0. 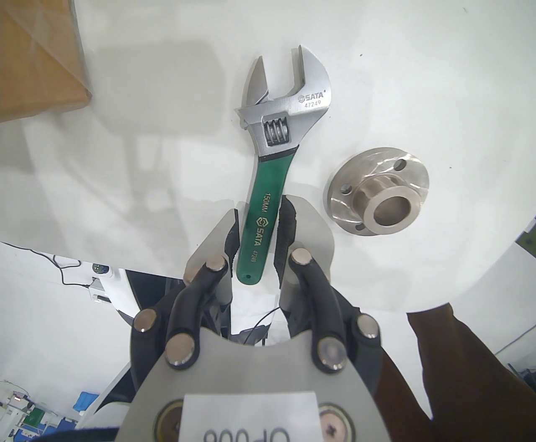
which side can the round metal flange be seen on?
right
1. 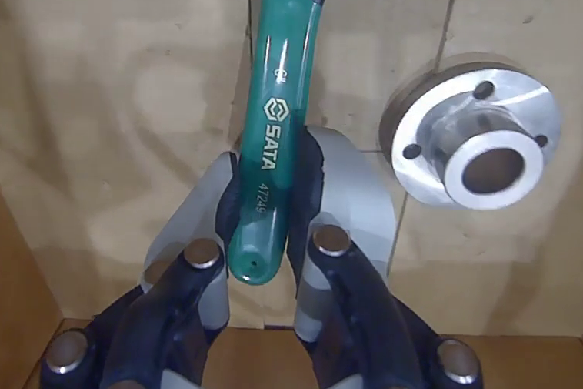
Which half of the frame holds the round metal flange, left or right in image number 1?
right
